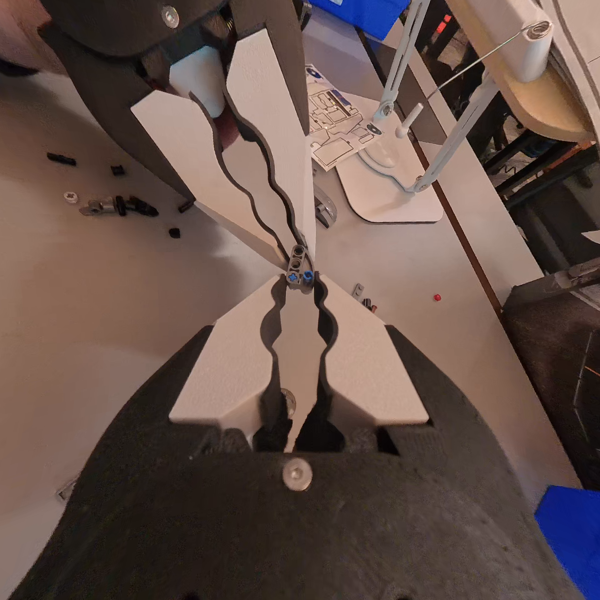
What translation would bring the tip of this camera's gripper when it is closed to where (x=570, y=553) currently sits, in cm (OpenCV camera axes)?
(21.7, 21.8, 4.9)

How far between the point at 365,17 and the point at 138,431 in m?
0.71

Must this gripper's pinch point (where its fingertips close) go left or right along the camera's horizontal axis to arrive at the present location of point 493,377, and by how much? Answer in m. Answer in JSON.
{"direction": "right", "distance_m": 0.226}

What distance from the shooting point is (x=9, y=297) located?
0.517 ft

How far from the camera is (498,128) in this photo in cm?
171.2

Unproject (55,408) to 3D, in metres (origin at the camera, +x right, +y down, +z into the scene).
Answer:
(-0.144, 0.064, 0.148)

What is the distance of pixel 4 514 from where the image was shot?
0.420 feet

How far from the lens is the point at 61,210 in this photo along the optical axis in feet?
0.61

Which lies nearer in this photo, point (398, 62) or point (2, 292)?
point (2, 292)

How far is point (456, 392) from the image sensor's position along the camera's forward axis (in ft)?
0.23

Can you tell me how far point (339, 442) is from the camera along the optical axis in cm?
19.8

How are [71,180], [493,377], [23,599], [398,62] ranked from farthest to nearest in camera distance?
[398,62] → [493,377] → [71,180] → [23,599]

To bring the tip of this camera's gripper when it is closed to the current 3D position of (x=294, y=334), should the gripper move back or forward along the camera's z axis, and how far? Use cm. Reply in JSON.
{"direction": "forward", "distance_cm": 6.9}

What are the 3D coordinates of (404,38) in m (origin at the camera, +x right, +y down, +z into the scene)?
(0.123, -0.306, 0.295)

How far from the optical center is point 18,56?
0.525 feet

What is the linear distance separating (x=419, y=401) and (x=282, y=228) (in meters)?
0.22

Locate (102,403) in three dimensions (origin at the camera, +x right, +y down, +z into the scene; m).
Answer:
(-0.124, 0.065, 0.157)

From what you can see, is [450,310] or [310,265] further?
[450,310]

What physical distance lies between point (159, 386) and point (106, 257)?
0.17 meters

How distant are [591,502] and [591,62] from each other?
0.35 meters

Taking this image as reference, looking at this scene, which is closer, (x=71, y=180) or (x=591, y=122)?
(x=591, y=122)

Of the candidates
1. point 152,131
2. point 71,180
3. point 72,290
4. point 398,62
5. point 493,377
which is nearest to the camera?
point 152,131

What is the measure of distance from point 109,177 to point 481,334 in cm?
42.4

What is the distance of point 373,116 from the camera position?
1.248 ft

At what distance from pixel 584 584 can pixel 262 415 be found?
11.57 inches

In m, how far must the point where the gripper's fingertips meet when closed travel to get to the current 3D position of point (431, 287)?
0.23

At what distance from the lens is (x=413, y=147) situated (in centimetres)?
41.3
